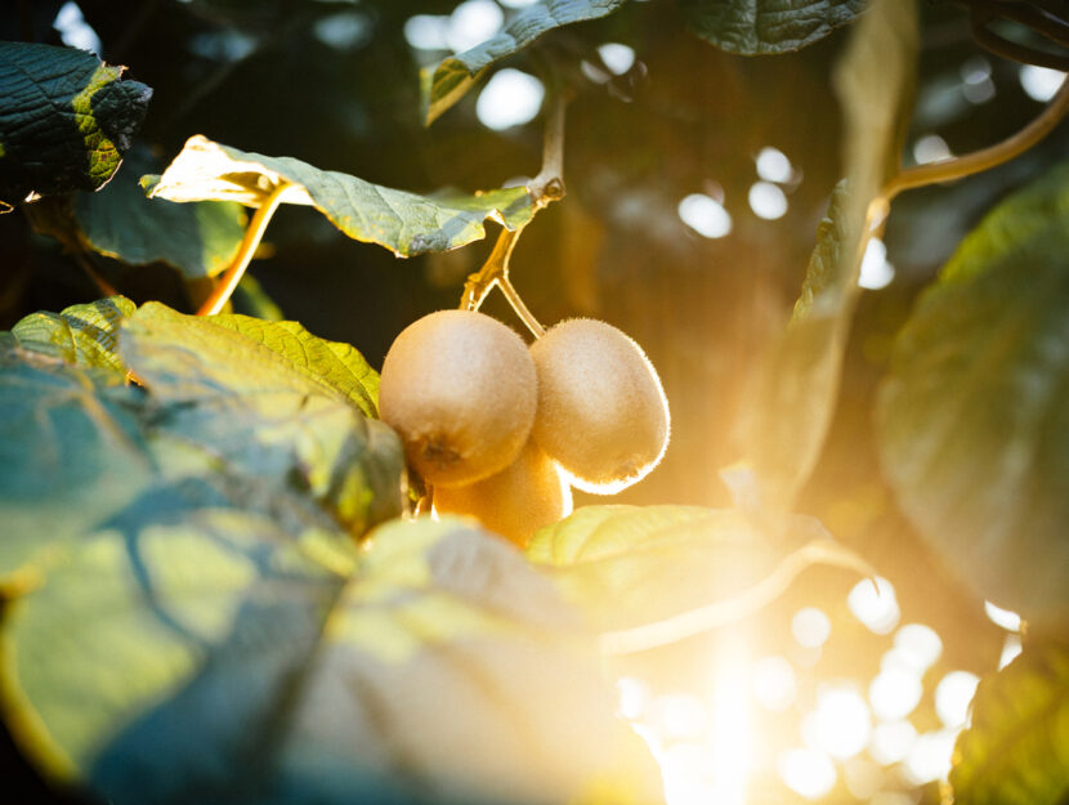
Query: What's the camera's distance to the yellow-green sunlit leaf at (339, 197) in m? Answer in a sentence.
Result: It's about 0.315 meters away.
Query: between the kiwi fruit at (459, 396) and the spot at pixel (979, 339) which is further from camera
Answer in a sentence.
Result: The kiwi fruit at (459, 396) is deeper.
Query: Say whether the spot at pixel (456, 459) is located less than 0.14 meters from the camera that shot this. True or false?
Result: false
Query: What is the distance between the camera and the spot at pixel (40, 455) in m? Tell me briefly.
Result: About 0.240 meters from the camera.
Query: I need the actual distance from the yellow-green sunlit leaf at (339, 197) to the spot at pixel (805, 3), not the on-screen one. (in m) Answer in a sentence.
Result: That's roughly 0.191 meters.
Query: Say the depth of the spot at pixel (805, 3). (in m) Tell me briefly.
Result: 0.371 meters from the camera.
Query: Can you estimate how far the spot at pixel (456, 459) is from the kiwi fruit at (459, 396) in m? Answer in a sentence.
Result: It comes to 0.020 meters.
Query: how far the spot at pixel (979, 339) from the spot at pixel (40, 455)
(in m) Answer in a sentence.
Result: That's roughly 0.229 meters.
